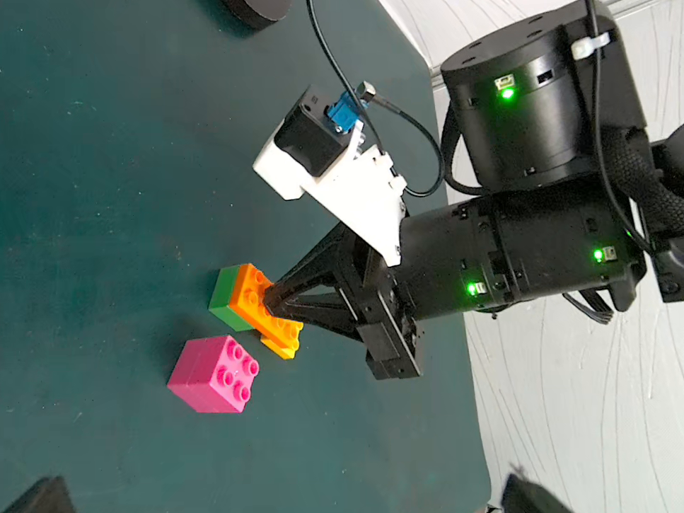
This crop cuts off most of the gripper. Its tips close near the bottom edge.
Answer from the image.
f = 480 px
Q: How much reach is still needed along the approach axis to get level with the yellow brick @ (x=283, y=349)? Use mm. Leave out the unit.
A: 220
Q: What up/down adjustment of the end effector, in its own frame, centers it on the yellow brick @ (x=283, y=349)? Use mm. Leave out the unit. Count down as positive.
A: 142
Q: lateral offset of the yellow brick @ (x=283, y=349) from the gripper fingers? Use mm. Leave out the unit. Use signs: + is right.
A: -6
